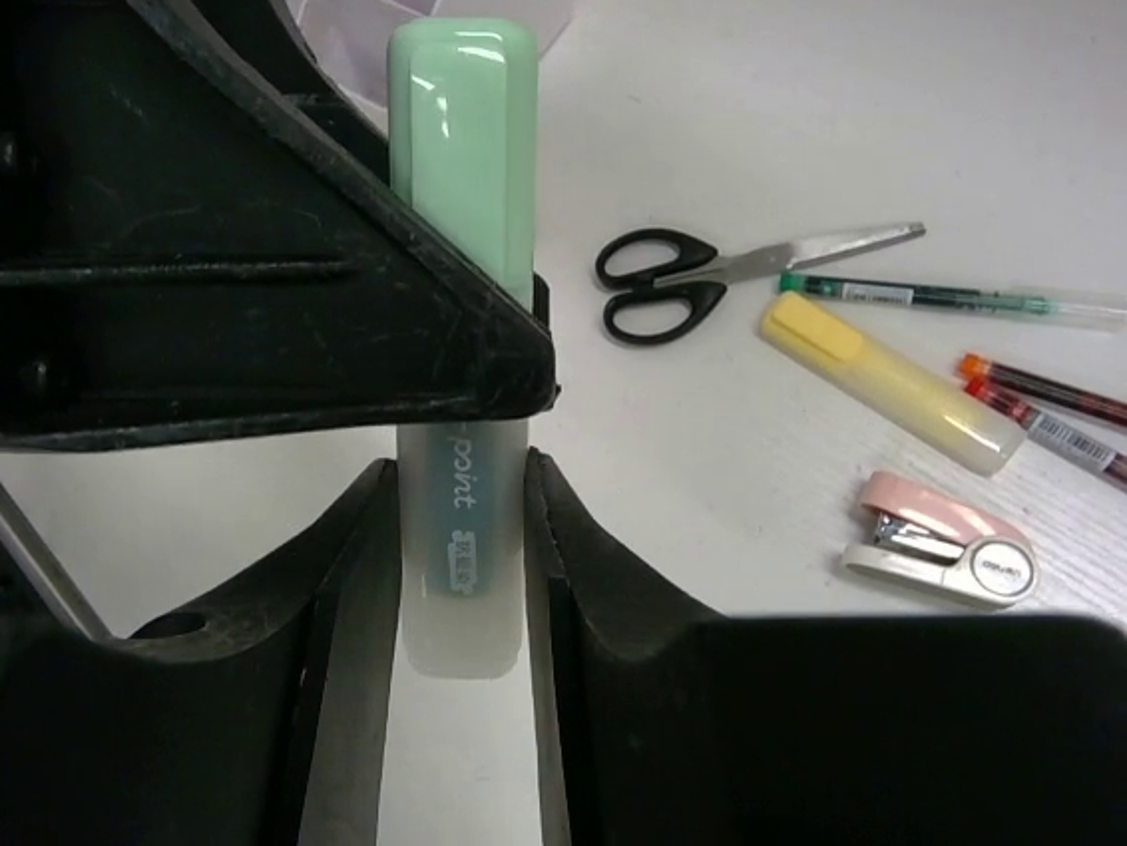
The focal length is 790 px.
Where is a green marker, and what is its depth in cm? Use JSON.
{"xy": [1090, 309], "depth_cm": 33.6}
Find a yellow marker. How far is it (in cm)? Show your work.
Position in the image: (916, 399)
Endpoints: (770, 309), (1010, 457)
Size in pixels = √((1010 − 770)² + (457 − 309)²) = 282 px
Actual size ≈ 11.6 cm
Depth = focal length × actual size / size in pixels = 790 × 11.6 / 282 = 32.5 cm
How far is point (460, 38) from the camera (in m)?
0.11
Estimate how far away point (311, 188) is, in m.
0.11
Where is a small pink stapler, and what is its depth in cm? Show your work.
Position in the image: (938, 546)
Endpoints: (932, 589), (960, 502)
Size in pixels = √((960 − 932)² + (589 − 502)²) = 91 px
Actual size ≈ 3.7 cm
Depth = focal length × actual size / size in pixels = 790 × 3.7 / 91 = 32.1 cm
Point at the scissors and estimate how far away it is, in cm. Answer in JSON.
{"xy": [695, 279], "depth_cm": 39.6}
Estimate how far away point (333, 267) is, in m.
0.11
